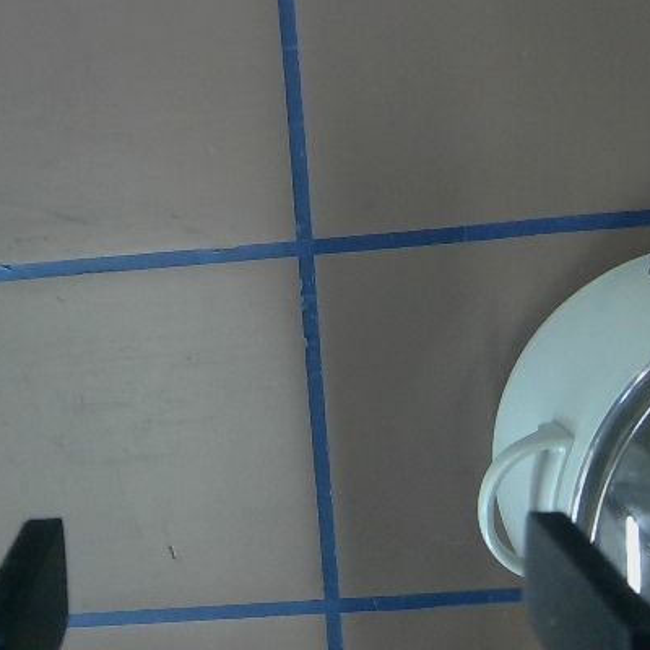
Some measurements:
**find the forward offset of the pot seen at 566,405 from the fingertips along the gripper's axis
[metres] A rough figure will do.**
0.21 m.

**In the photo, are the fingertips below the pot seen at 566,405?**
Yes.

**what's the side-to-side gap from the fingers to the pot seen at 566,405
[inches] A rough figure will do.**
6 in to the right.

